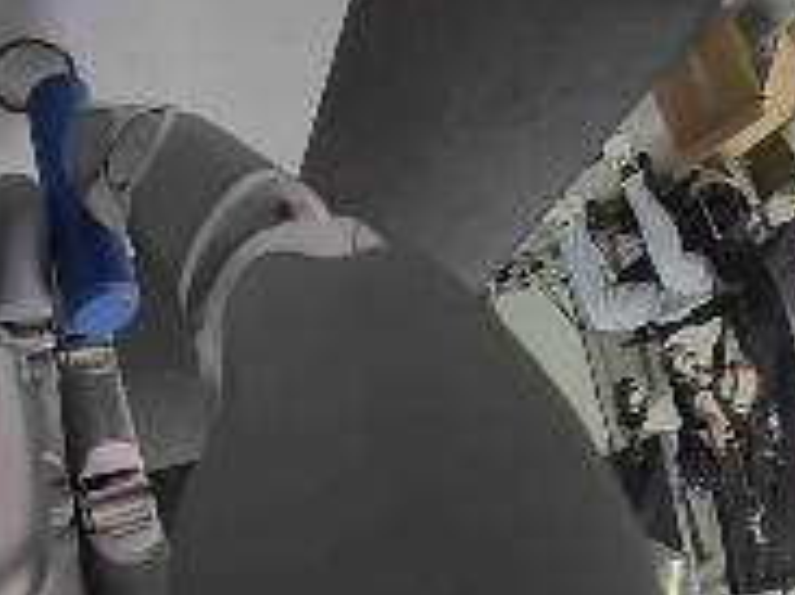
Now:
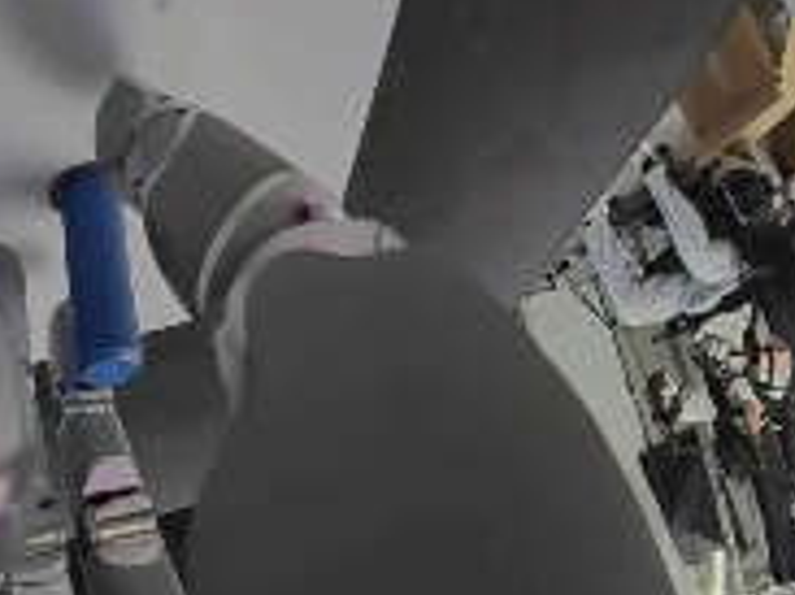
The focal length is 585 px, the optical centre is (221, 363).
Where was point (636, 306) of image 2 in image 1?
[607, 310]
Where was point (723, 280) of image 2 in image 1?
[695, 292]
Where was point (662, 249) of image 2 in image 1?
[635, 258]
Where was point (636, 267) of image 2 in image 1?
[609, 272]
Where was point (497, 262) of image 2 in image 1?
[475, 232]
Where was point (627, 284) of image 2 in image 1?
[600, 288]
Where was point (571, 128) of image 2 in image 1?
[559, 82]
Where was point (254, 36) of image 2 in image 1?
out of view
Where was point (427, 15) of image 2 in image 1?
out of view
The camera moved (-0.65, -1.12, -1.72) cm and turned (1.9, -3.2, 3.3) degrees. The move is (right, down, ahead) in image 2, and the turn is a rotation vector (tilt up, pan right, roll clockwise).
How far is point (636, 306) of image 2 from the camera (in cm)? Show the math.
Same point in image 1: (607, 310)
Lens distortion: too large to triangulate
Estimated depth ≈ 208.6 cm
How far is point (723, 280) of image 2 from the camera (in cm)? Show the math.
Same point in image 1: (695, 292)
Lens distortion: too large to triangulate
Estimated depth ≈ 183.9 cm
